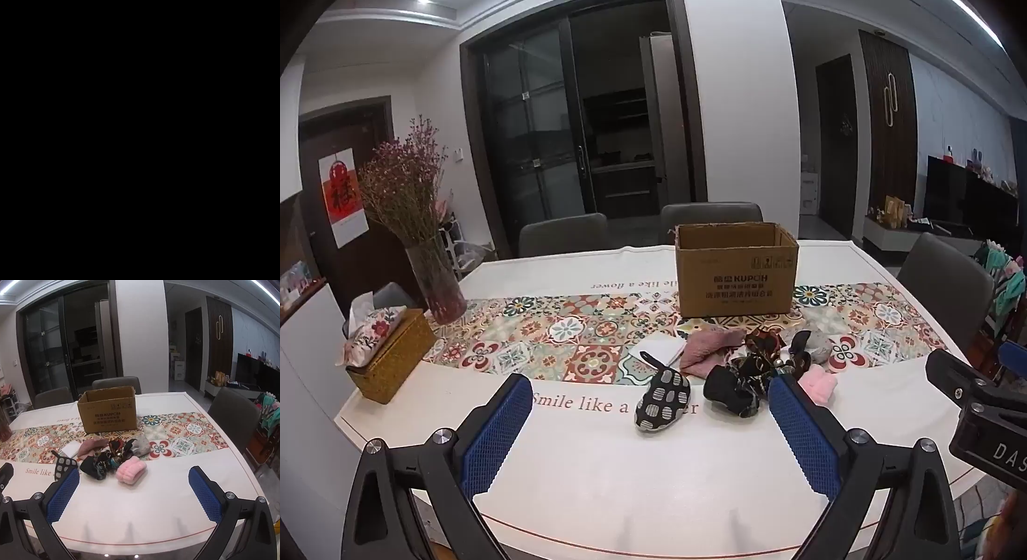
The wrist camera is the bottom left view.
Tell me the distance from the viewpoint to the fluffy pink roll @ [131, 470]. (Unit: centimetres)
~33.7 centimetres.
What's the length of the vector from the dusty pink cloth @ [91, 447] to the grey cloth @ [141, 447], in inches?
~7.0 inches.
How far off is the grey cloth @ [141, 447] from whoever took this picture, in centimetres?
~44.8 centimetres.
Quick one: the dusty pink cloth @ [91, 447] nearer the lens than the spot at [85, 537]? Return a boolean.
False
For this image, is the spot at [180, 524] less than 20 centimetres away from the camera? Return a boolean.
False
